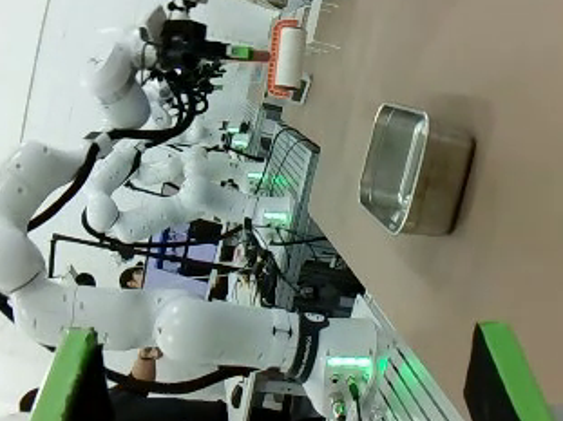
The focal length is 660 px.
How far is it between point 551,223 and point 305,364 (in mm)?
741

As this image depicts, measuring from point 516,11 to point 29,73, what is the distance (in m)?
4.54

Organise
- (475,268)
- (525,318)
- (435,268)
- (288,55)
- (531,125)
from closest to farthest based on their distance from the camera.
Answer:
(525,318)
(531,125)
(475,268)
(435,268)
(288,55)

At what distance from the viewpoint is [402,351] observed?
3.437 ft

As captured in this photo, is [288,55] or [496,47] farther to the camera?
[288,55]

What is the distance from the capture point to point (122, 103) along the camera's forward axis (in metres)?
1.18

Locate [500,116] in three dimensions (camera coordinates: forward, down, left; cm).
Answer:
(58.1, -8.6, -20.4)

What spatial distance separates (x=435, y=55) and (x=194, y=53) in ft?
1.80

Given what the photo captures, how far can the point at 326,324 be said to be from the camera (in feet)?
3.79

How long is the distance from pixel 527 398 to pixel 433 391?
0.86m

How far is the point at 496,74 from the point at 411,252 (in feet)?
0.76

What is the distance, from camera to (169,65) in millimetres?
1179

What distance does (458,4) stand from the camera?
72.3 cm

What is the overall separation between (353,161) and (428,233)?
1.354 ft

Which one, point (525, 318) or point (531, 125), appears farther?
point (531, 125)

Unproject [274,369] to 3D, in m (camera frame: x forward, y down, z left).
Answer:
(1.194, 0.296, 0.014)

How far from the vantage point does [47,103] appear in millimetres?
4717

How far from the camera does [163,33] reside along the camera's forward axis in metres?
1.16

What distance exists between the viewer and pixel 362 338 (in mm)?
1156

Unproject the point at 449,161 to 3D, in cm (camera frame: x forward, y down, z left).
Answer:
(61.1, -4.6, -16.1)

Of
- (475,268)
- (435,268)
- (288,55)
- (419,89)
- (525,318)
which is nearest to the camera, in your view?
(525,318)

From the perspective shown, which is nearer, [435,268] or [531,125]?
[531,125]

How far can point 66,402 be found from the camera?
11.1 cm
